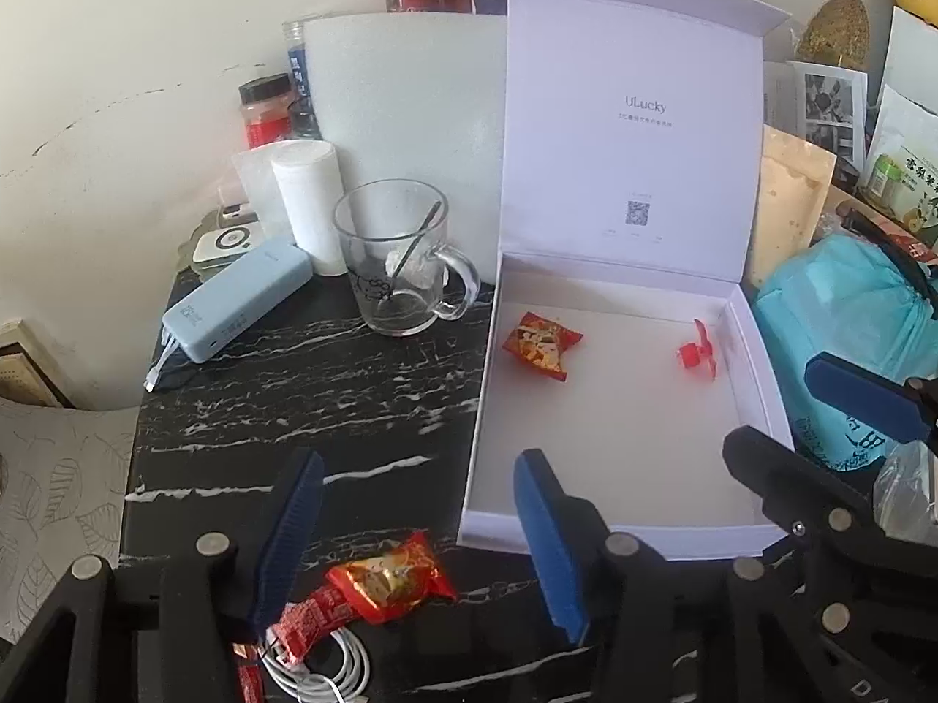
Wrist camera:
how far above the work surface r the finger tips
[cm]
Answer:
16.6 cm
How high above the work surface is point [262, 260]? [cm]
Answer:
2.9 cm
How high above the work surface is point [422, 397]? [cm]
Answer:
0.0 cm
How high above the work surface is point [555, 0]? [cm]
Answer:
25.7 cm
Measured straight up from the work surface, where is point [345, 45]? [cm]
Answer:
22.0 cm
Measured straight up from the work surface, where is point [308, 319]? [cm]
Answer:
0.0 cm
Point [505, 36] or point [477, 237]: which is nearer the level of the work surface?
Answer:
point [477, 237]
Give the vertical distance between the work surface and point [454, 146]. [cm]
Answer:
13.3 cm
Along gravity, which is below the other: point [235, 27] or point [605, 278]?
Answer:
point [605, 278]
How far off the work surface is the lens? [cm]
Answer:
28.6 cm
